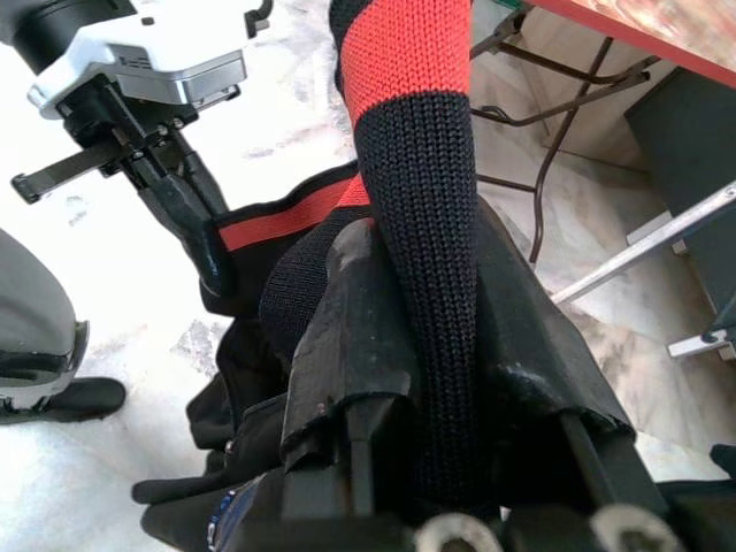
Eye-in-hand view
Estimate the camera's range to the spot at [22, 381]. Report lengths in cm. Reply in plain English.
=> Along the camera's viewing axis, the spot at [22, 381] is 42 cm out.
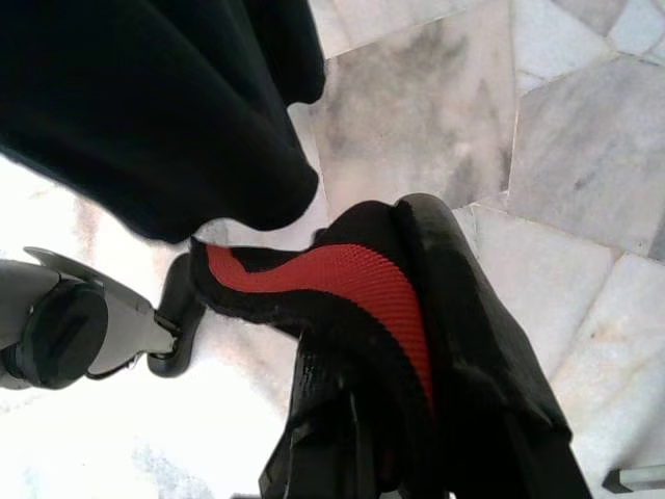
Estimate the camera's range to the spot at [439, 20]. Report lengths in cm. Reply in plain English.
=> Along the camera's viewing axis, the spot at [439, 20] is 70 cm out.
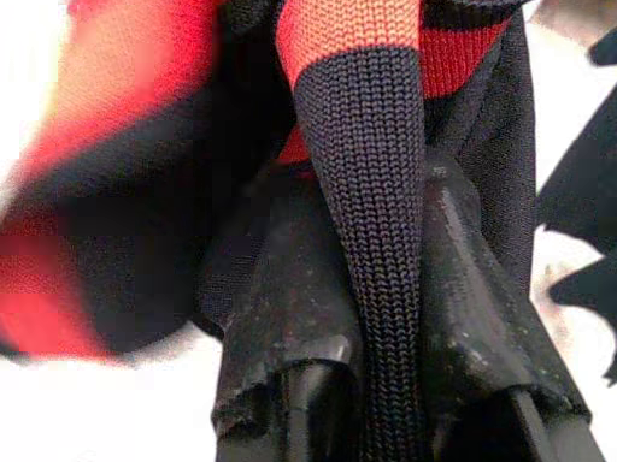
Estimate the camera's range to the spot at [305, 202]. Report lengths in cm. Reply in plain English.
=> Along the camera's viewing axis, the spot at [305, 202] is 7 cm out.
